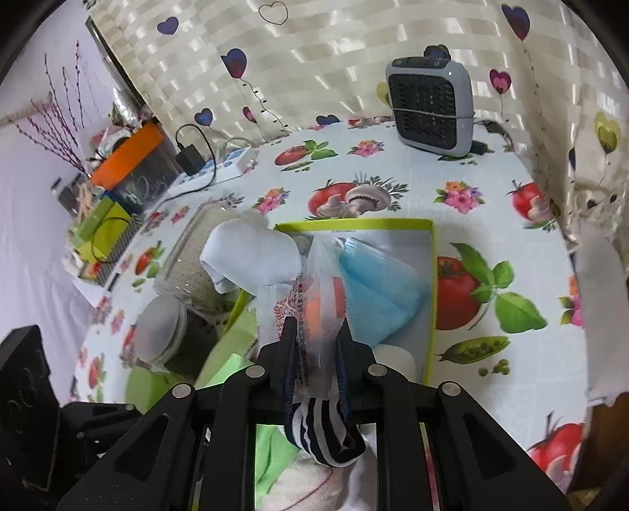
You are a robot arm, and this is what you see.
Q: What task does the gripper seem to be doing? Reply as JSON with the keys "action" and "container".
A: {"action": "picking up or placing items", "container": "open box"}
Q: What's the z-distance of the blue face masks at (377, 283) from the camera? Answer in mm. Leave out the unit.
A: 169
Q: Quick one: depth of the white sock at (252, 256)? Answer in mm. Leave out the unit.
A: 155
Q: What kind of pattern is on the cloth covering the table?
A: Vegetables and flowers
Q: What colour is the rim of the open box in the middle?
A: Yellow-green
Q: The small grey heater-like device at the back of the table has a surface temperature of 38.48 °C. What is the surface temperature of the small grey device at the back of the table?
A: Its surface temperature is 38.48 °C.
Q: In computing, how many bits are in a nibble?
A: Four bits
